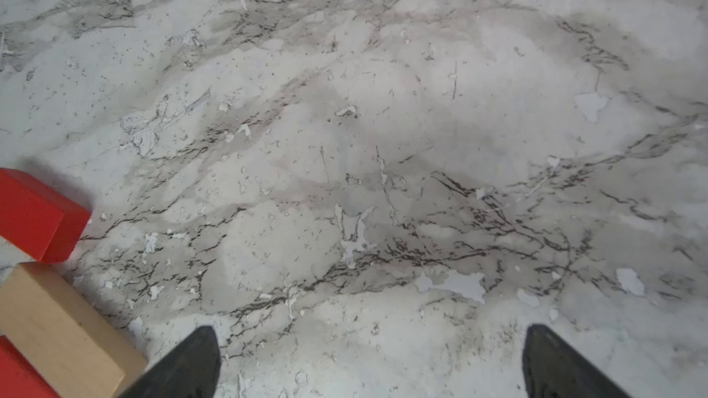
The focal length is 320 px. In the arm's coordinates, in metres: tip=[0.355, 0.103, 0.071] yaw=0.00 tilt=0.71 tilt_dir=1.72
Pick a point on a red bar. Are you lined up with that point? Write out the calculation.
Red bar: at (38, 220)
Where the gripper would land, going straight down: (379, 309)
Error right in the image: about -0.191 m
Error up in the image: about 0.039 m
Image right, in the arm's axes = (cos(yaw), sin(yaw)) = (cos(0.00), sin(0.00)) = (1.000, 0.000)
Image up, in the arm's axes = (-sin(yaw), cos(yaw)) = (0.000, 1.000)
Move = error right * image right + error up * image up = -0.191 * (1.000, 0.000) + 0.039 * (0.000, 1.000) = (-0.191, 0.039) m
Goal = tip + move = (0.355, 0.103) + (-0.191, 0.039) = (0.164, 0.142) m
Distance to move = sqrt((-0.191)^2 + 0.039^2) = 0.195 m
Lined up (within 0.02 m)? 0.195 >= 0.02, so no
